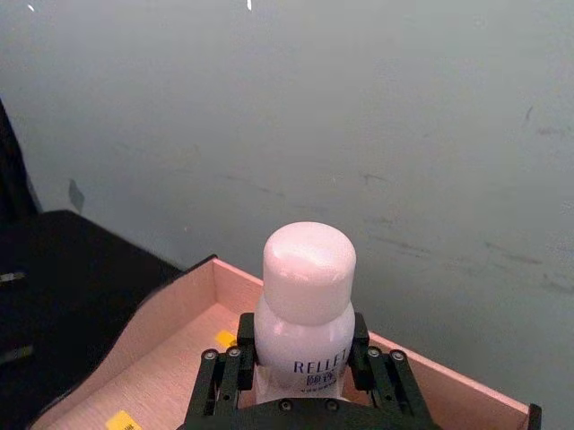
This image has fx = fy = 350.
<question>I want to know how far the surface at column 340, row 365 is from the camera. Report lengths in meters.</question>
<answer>That's 0.139 m.</answer>
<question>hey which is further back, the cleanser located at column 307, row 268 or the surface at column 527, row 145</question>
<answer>The farther one is the surface at column 527, row 145.</answer>
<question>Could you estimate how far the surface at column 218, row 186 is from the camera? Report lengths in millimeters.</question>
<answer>Close to 445 mm.</answer>
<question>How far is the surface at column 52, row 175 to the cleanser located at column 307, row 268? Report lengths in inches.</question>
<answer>The distance is about 32.2 in.</answer>
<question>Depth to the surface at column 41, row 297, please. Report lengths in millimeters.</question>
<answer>That's 505 mm.</answer>
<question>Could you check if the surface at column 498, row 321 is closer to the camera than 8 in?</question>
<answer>Nope.</answer>
